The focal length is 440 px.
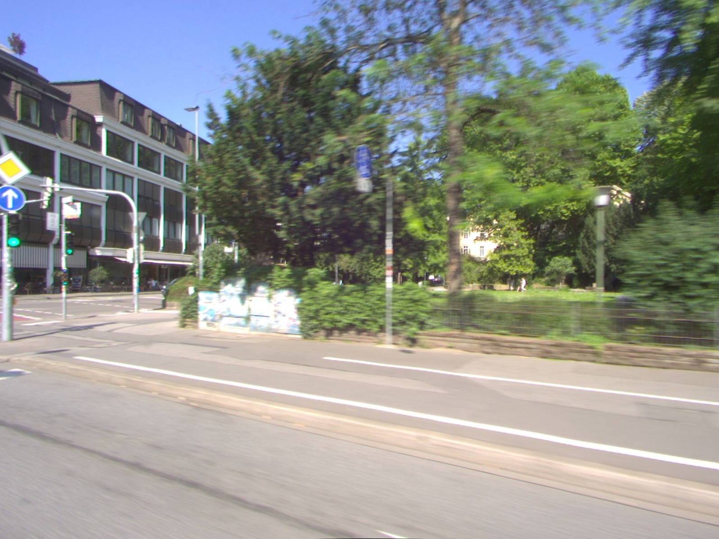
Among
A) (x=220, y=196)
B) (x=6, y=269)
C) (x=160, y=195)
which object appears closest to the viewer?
(x=220, y=196)

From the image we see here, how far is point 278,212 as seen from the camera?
31.0ft

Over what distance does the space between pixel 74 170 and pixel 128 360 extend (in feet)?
130

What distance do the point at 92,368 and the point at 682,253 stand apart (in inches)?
388

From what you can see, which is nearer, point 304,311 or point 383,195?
point 383,195

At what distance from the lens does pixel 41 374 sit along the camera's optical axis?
729 centimetres

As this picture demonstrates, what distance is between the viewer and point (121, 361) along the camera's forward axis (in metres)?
7.68

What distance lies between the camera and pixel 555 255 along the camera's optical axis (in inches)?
2742

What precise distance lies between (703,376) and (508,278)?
182ft

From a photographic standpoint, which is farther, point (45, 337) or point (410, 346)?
point (45, 337)

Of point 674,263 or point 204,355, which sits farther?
point 204,355

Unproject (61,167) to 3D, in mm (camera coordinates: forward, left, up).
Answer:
(34794, 23048, 7597)

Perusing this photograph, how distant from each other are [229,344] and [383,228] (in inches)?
179

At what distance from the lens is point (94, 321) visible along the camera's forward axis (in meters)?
15.1

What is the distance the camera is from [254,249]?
12654mm

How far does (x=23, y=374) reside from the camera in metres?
7.24

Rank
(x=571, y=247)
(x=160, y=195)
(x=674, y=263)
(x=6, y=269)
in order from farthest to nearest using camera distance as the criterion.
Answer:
1. (x=571, y=247)
2. (x=160, y=195)
3. (x=6, y=269)
4. (x=674, y=263)

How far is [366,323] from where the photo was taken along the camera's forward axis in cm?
982

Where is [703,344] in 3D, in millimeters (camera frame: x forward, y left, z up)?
(7372, -5855, -1231)

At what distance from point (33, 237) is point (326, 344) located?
33163 millimetres

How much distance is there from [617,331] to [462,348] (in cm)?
275

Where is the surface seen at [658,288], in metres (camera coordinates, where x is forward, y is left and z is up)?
(7.54, -5.18, -0.31)

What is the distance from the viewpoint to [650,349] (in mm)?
7007
